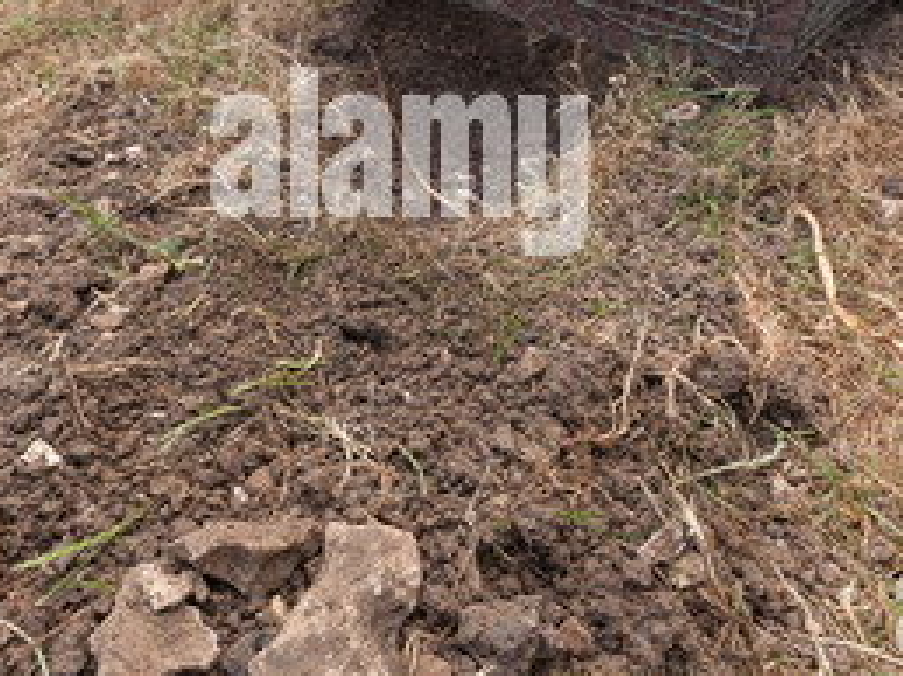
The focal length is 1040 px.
The twig at (827,271) width in inches?

0.3in

The rock fragment at (337,653) and the twig at (827,271): which is further from the camera?
(a) the rock fragment (b) the twig

(b) the twig

